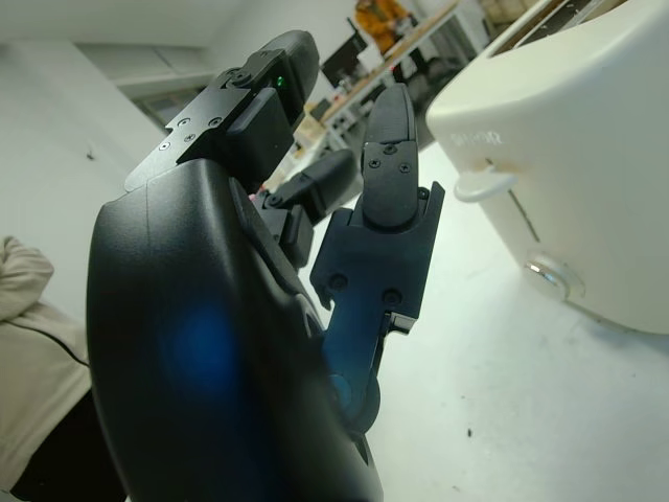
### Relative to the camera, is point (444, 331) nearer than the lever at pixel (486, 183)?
no

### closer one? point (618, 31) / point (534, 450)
point (618, 31)

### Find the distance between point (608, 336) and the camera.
about 0.203 m

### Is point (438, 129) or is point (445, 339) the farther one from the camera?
point (445, 339)

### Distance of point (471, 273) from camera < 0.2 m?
no

